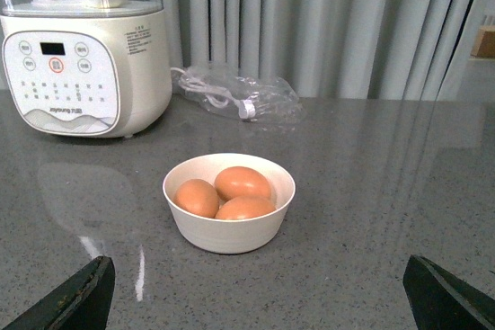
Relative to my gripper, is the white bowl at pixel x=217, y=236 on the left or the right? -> left
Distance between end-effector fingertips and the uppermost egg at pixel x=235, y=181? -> 25.0 cm
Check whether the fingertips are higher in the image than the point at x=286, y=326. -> yes
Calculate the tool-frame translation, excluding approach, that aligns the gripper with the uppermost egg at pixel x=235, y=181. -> right: 0.3 cm, then down: 10.1 cm
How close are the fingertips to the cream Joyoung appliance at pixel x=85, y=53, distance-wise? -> 41.6 cm
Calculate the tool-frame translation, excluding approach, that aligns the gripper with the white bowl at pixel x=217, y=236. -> left: 1.3 cm, then down: 11.2 cm
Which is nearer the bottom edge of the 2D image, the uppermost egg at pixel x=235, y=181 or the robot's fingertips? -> the robot's fingertips
